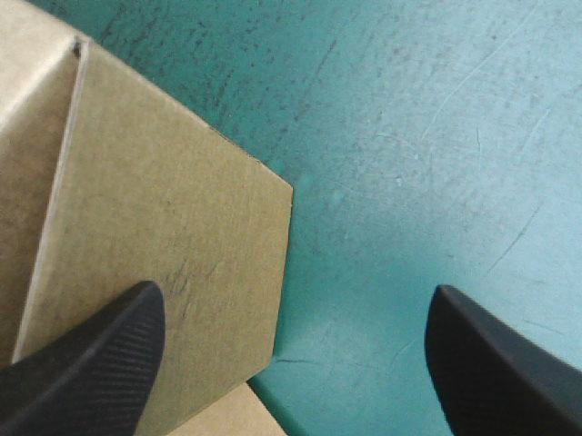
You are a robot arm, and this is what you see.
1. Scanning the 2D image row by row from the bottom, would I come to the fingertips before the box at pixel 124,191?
yep
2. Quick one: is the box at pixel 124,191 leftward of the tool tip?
yep
